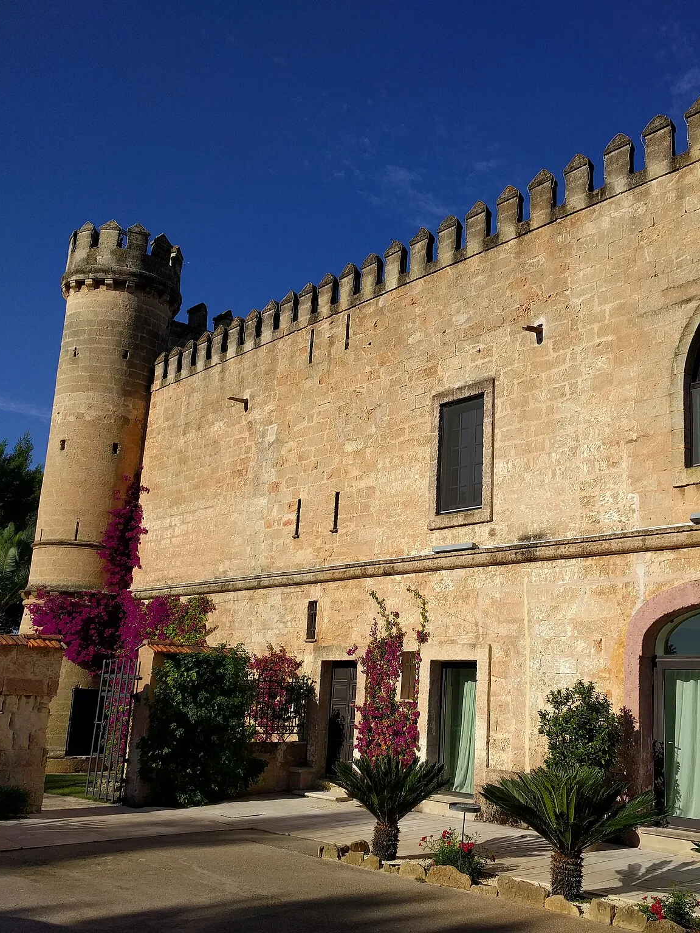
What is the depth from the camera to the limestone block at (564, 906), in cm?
700.4
